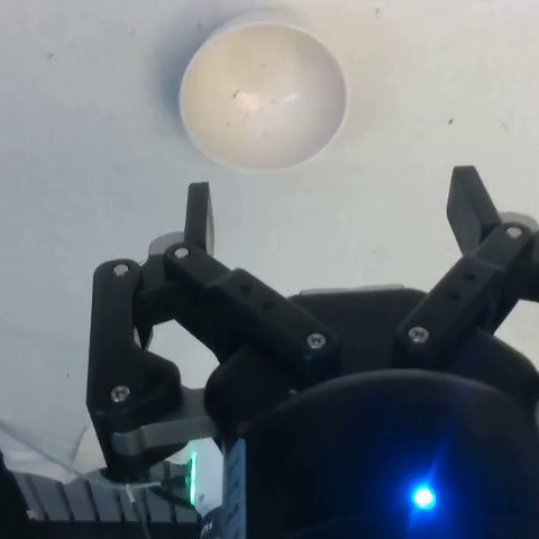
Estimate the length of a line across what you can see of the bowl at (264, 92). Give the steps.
Physical size ≈ 11.6 cm
Edge pixels: (180, 93), (346, 93)
Size in pixels = 346 - 180 = 166 px
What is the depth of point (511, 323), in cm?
72.5
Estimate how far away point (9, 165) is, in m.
0.59
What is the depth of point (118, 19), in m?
0.50
